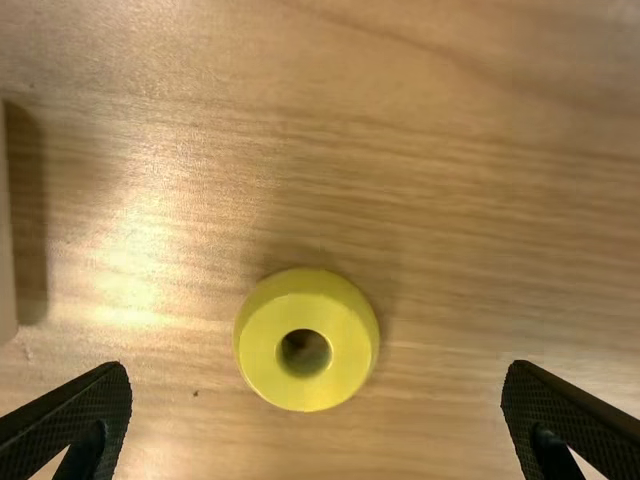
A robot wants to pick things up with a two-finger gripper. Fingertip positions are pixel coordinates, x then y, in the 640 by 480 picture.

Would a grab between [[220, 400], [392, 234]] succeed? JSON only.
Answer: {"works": true}

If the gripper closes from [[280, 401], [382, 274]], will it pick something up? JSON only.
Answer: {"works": true}

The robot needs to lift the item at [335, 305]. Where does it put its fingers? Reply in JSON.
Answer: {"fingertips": [[207, 319], [405, 333]]}

